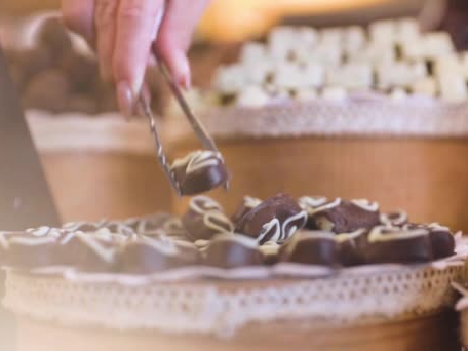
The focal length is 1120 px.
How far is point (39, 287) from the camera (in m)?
0.522
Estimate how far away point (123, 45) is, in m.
0.682
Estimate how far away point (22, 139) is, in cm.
71.3
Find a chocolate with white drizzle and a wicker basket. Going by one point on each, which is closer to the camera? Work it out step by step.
Chocolate with white drizzle: pixel (156, 255), depth ≈ 50.5 cm
Wicker basket: pixel (363, 155), depth ≈ 86.4 cm
Comparison: 50.5 < 86.4
Closer to the camera: chocolate with white drizzle
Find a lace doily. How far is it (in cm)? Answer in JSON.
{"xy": [237, 299], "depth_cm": 49.1}
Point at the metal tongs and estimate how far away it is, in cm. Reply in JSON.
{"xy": [189, 117], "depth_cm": 70.7}
